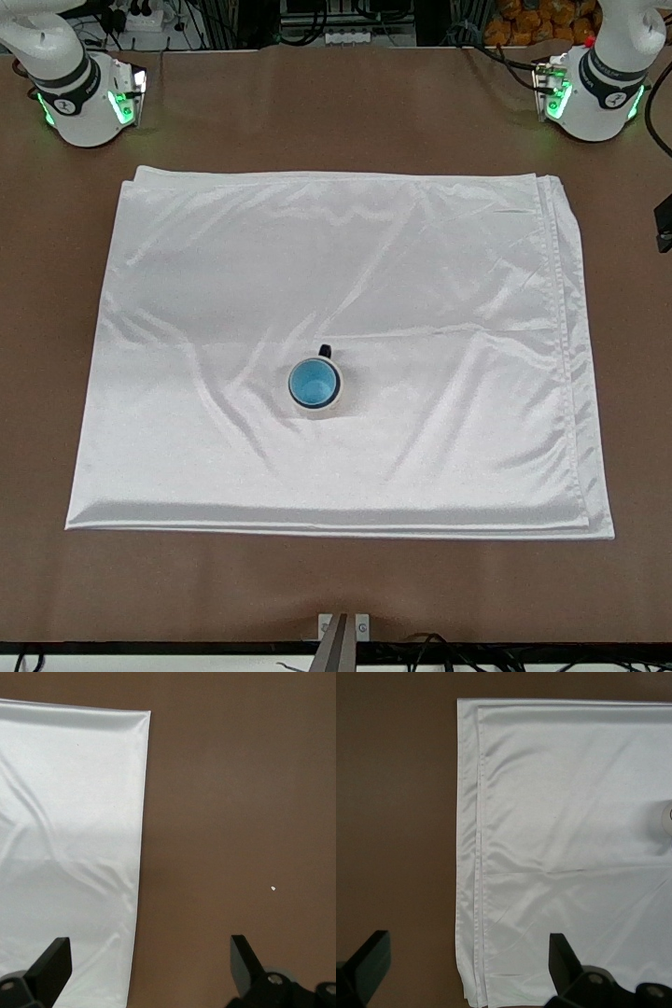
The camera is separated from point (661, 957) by 66.5 cm.
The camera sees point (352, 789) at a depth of 56.2 cm.
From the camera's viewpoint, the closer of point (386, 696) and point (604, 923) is point (386, 696).
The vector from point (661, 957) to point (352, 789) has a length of 80.9 cm.
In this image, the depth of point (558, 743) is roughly 58.3 cm.
